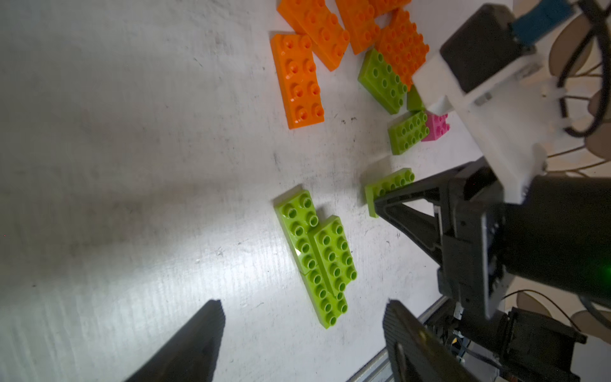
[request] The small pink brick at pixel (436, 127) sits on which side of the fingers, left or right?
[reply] I'm going with right.
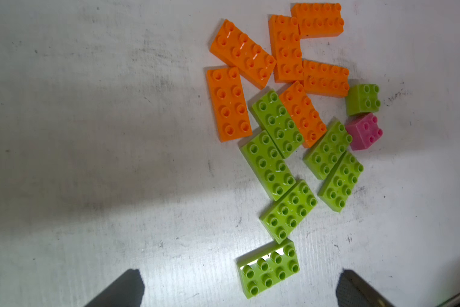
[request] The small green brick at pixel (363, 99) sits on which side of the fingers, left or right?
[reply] I'm going with right.
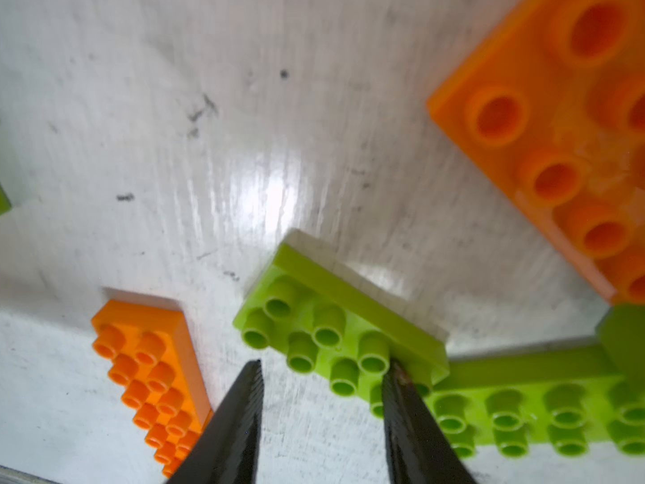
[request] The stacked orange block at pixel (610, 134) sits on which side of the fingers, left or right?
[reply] I'm going with right.
